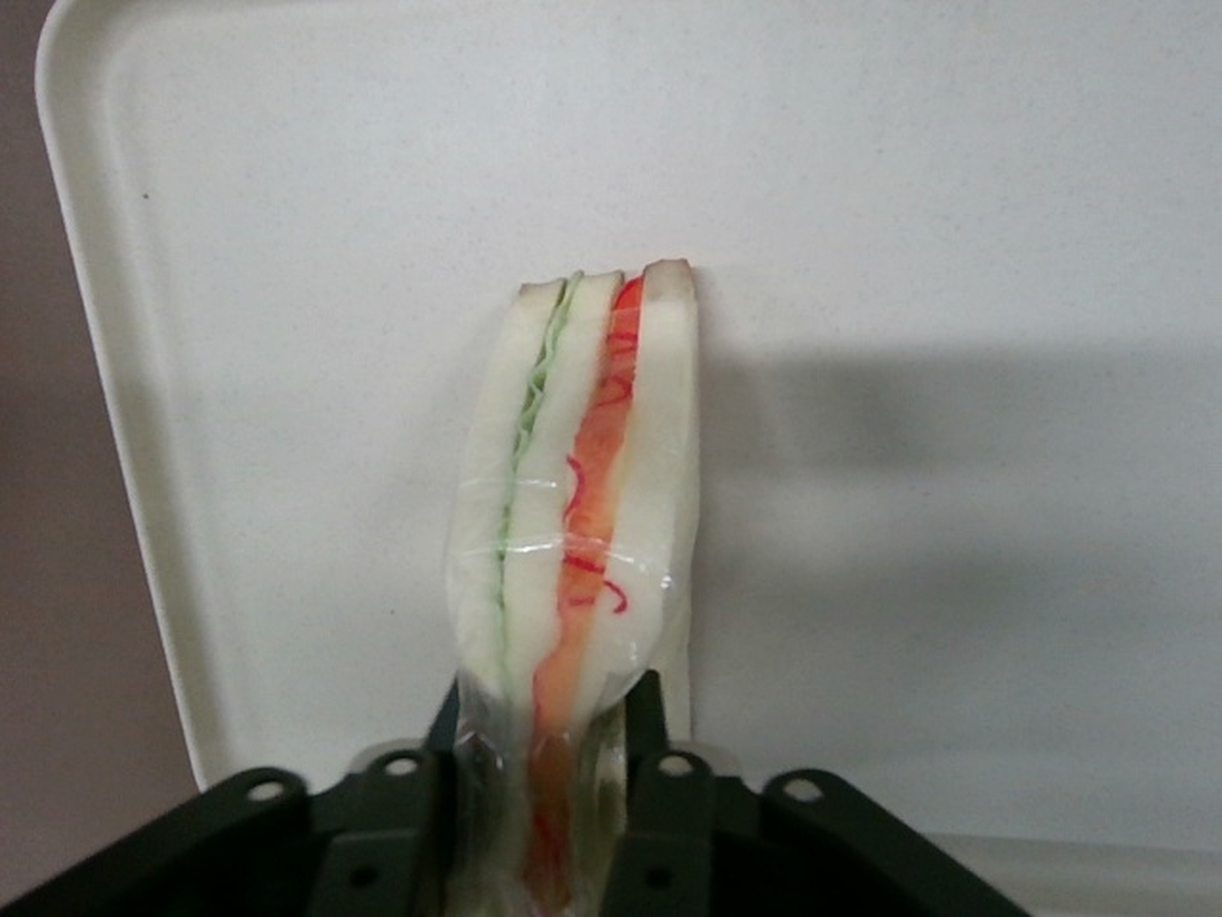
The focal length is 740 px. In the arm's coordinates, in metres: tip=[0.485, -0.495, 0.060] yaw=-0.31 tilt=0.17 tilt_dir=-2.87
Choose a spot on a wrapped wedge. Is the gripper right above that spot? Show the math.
Wrapped wedge: pixel (573, 554)
Going straight down, the gripper lands at: (561, 705)
Offset right in the picture: about 0.006 m
Offset up in the picture: about 0.041 m
Picture right, in the arm's axes = (cos(yaw), sin(yaw)) = (cos(-0.31), sin(-0.31)) = (0.952, -0.305)
Picture up, in the arm's axes = (-sin(yaw), cos(yaw)) = (0.305, 0.952)
Move = offset right * picture right + offset up * picture up = 0.006 * (0.952, -0.305) + 0.041 * (0.305, 0.952) = (0.018, 0.037) m
Target = tip + move = (0.485, -0.495) + (0.018, 0.037) = (0.503, -0.458) m
Distance to move = sqrt(0.018^2 + 0.037^2) = 0.041 m
Lined up (within 0.02 m)? 0.041 >= 0.02, so no
